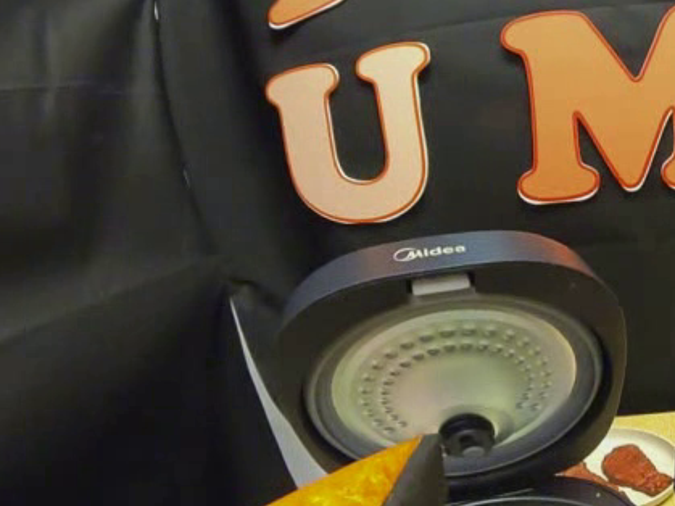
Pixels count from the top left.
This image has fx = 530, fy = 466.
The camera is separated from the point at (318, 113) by 0.868 m.
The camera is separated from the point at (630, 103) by 0.564 m.
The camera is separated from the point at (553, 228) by 0.669 m.
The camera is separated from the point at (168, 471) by 0.846 m.
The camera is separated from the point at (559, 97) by 0.618 m.
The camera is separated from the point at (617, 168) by 0.595 m.
